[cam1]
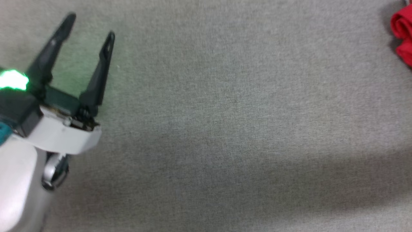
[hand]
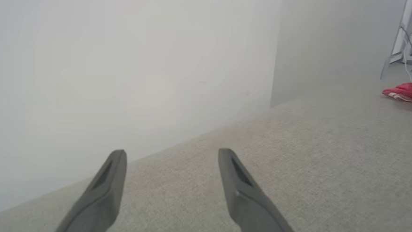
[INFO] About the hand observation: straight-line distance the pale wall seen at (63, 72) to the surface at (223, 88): 343 mm
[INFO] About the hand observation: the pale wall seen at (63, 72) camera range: 336 mm
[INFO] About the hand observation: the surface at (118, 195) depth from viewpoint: 81 mm
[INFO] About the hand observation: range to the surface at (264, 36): 587 mm
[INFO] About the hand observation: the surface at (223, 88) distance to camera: 556 mm
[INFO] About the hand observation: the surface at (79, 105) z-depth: 367 mm
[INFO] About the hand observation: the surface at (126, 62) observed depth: 394 mm
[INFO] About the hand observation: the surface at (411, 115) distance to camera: 352 mm
